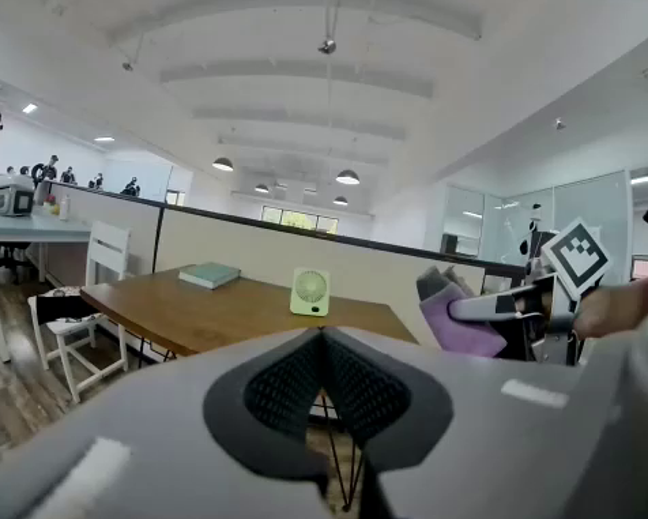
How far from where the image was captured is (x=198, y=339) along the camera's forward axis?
1.400 ft

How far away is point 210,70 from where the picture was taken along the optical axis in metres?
2.472

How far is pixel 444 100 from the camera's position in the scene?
93.84 inches

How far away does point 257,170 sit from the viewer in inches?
234.07

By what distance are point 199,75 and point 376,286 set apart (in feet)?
14.751

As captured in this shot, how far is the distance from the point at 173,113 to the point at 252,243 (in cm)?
510.3

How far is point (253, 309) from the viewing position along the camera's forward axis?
65.9cm

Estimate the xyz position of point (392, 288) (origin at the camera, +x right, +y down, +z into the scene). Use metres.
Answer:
(0.328, 0.142, 0.964)

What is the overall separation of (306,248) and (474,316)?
0.793 m

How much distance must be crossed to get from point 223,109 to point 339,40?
9.722 feet

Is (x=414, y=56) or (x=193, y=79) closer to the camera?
(x=414, y=56)

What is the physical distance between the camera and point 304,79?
2778mm

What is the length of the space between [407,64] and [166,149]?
515.3 cm

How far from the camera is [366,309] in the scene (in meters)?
0.860

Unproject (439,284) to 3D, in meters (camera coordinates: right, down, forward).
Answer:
(0.142, 0.033, 0.237)

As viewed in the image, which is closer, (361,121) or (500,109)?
(500,109)

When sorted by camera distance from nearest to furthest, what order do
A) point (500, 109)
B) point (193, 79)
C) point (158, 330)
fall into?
point (158, 330) → point (500, 109) → point (193, 79)

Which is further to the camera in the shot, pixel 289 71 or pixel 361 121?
pixel 361 121

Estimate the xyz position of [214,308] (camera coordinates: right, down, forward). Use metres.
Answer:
(-0.336, 0.158, 0.595)

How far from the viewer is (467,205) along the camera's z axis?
361.9 centimetres

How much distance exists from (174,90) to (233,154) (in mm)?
2517

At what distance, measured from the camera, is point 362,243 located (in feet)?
3.115

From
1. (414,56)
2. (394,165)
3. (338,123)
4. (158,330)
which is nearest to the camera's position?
(158,330)
